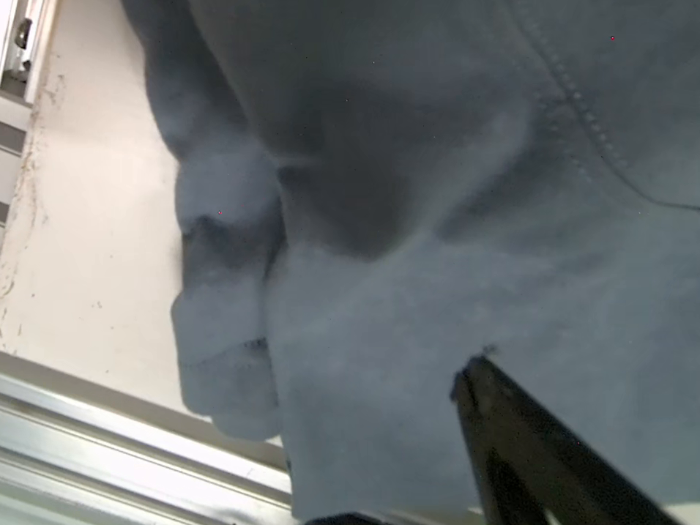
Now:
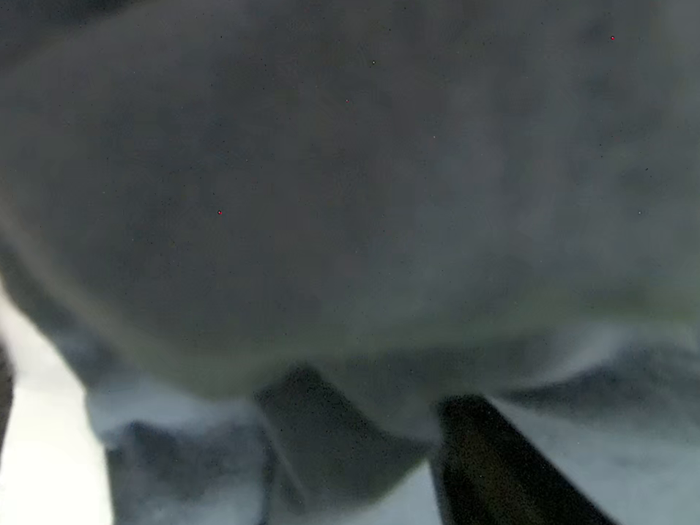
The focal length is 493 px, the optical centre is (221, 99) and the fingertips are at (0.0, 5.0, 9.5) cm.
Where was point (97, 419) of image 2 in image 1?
[180, 200]
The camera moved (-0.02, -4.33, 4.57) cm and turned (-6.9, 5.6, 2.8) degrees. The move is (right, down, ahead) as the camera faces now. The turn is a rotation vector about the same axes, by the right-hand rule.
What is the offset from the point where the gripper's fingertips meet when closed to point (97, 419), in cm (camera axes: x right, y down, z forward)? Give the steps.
In image 1: (180, 200)
Lens distortion: small
Corrected for the turn = (180, 200) rotated by (6.9, -5.6, -2.8) degrees = (136, 143)
Shift in y = 143 − 419 = -276 px
Pixels from centre = 143 − 99 = 44 px
Depth = (focal length × move down − pixels from centre × move ahead) / shift = (493 × (-4.33) − 44 × 4.57) / (-276) = (-2134.69 − 201.08) / (-276) = -2335.77 / (-276) = 8.5 cm
Right of the camera ≈ -2.1 cm
Down from the camera ≈ 5.1 cm
Offset = (right, down, depth) − fingertips = (-2.1, 5.1, 8.5) − (0.0, 5.0, 9.5) = (-2.1, 0.1, -1.0) cm
Between the fingers? maybe
